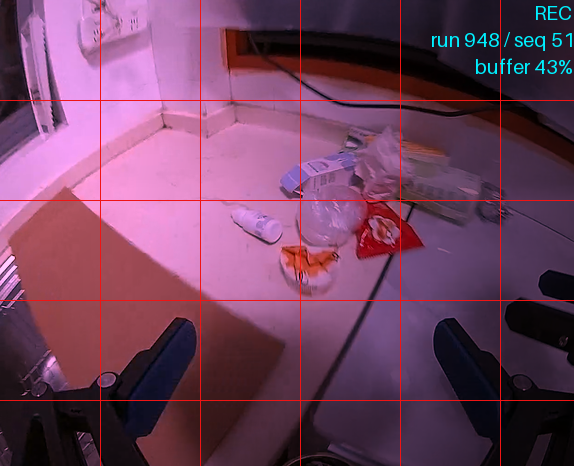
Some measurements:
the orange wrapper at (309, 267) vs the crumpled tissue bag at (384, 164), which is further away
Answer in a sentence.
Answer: I'd go with the crumpled tissue bag.
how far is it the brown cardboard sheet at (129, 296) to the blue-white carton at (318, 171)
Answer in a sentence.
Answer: That's roughly 26.2 centimetres.
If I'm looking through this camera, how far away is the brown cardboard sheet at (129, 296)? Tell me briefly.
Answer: Close to 25.4 centimetres.
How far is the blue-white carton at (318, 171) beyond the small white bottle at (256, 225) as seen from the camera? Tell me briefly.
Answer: 4.6 centimetres behind.
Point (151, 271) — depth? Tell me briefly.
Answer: Estimated at 27.6 centimetres.
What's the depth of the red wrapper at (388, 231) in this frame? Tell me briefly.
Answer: Roughly 29.4 centimetres.
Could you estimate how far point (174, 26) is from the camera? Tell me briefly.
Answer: Roughly 40.0 centimetres.
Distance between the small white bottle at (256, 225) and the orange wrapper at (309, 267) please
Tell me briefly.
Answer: 7.9 centimetres
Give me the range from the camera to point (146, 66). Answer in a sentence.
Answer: I'd say 47.5 centimetres.
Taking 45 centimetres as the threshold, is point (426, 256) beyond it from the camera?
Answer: no
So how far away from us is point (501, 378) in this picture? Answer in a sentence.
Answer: It's about 5.7 centimetres away.
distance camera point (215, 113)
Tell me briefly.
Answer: Close to 51.1 centimetres.
